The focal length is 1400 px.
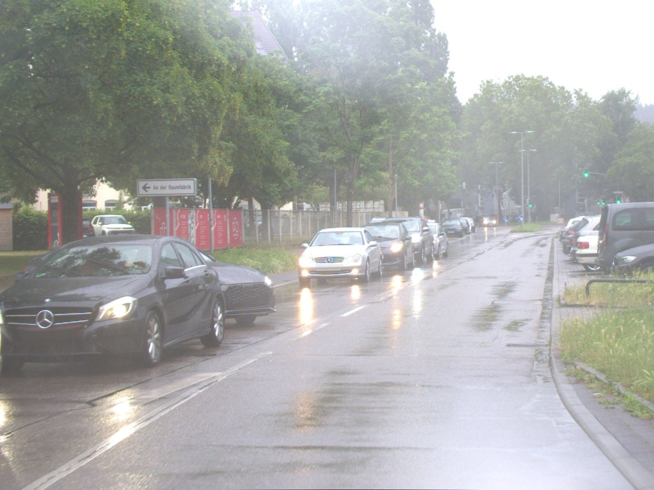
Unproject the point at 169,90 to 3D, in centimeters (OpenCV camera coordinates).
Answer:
(-380, -370, 3385)

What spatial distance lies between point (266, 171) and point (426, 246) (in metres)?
8.69

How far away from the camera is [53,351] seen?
14289mm

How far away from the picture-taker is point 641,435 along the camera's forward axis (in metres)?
9.92

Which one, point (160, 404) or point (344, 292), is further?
point (344, 292)

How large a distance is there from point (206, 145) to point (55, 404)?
22.2 metres

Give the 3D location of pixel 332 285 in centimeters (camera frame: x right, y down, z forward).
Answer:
(12, 100, 3466)

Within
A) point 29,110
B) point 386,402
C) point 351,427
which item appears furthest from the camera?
point 29,110

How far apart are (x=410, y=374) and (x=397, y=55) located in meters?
40.9

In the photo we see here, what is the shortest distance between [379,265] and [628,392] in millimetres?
22310

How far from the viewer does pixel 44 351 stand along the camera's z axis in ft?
46.9

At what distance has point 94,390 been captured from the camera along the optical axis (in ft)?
46.3

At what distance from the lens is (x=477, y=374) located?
14136 millimetres

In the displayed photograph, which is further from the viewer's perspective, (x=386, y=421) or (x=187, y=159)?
(x=187, y=159)

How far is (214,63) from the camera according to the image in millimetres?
36974

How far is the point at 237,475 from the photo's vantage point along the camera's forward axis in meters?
8.66

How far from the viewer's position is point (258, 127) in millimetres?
52576

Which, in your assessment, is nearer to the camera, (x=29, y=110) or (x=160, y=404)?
(x=160, y=404)

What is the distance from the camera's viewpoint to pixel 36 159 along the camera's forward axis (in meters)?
46.1

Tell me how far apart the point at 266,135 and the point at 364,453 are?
146 ft

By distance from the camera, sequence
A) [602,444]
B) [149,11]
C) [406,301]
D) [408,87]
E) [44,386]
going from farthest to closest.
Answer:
[408,87] → [149,11] → [406,301] → [44,386] → [602,444]

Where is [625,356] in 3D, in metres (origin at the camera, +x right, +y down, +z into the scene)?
(2.80, 1.04, 13.08)

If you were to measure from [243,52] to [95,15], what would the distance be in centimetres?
1331
